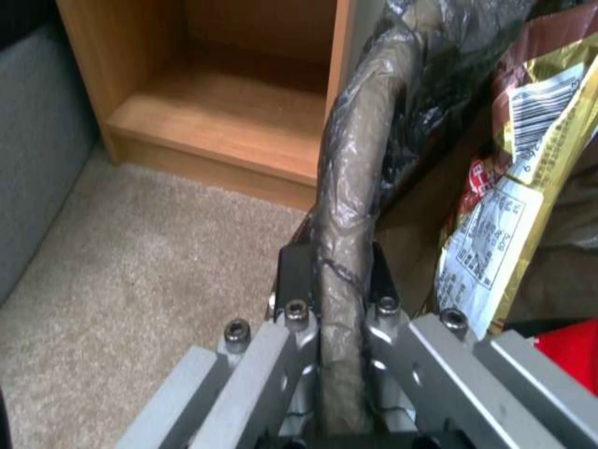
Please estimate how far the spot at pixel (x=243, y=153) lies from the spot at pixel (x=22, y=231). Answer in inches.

12.7

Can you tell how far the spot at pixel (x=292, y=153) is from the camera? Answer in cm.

52.0

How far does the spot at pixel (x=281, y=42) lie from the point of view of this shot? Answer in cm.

68.1

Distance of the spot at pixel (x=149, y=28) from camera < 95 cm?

Yes

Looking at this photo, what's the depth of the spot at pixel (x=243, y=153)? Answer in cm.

51.0

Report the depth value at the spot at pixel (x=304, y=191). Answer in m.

0.519

